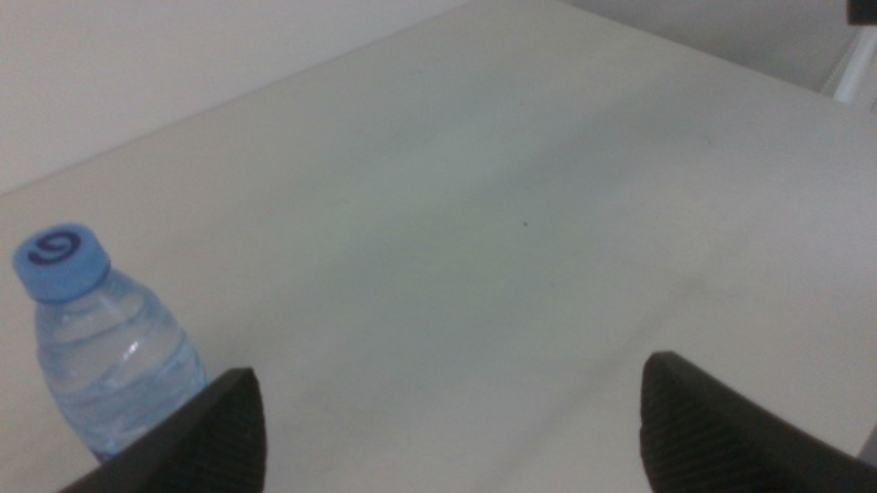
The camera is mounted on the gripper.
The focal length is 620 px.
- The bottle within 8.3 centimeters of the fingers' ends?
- no
